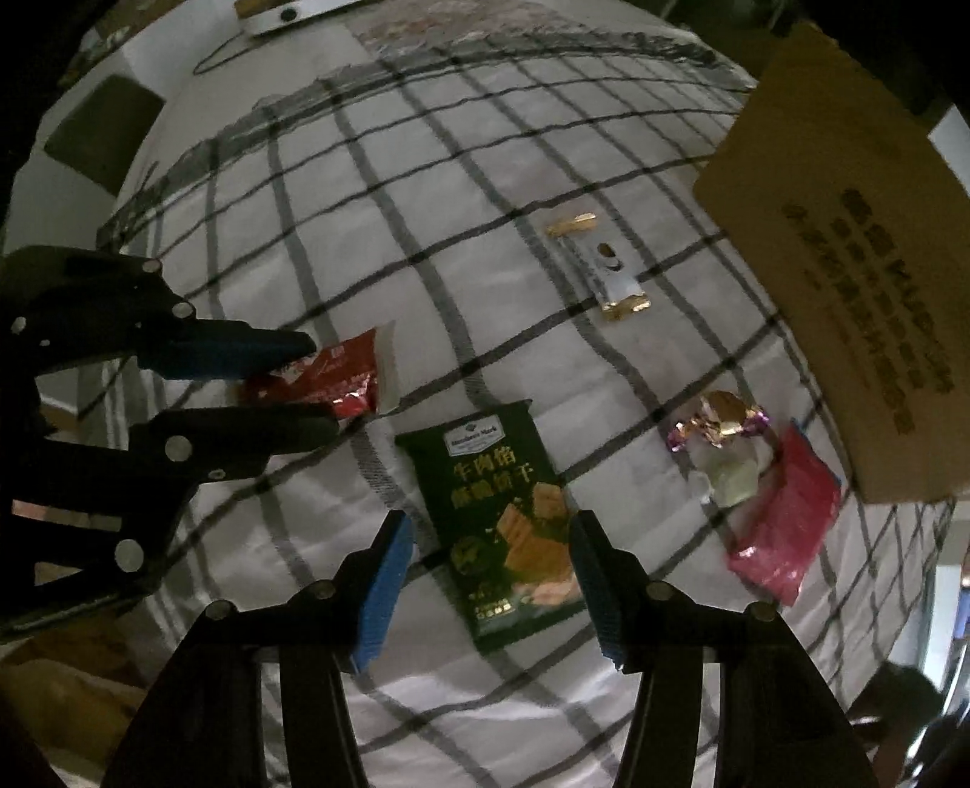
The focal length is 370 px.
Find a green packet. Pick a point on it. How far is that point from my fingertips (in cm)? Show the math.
Where the fingertips would meet: pixel (494, 520), depth ~ 12.9 cm
Green packet: pixel (485, 461), depth ~ 12.8 cm
Forward = object depth - fingertip depth = 12.8 - 12.9 = -0.1 cm
Right of the fingertips ~ -0.3 cm
Down from the fingertips ~ -2.1 cm
Straight-line distance = sqrt(forward**2 + right**2 + down**2) = sqrt((-0.1)**2 + (-0.3)**2 + (-2.1)**2) = 2.1 cm
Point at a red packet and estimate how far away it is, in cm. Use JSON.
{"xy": [340, 376], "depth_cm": 10.2}
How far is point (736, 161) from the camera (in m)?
0.131
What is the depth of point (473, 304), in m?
0.153
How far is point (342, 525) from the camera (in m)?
0.129
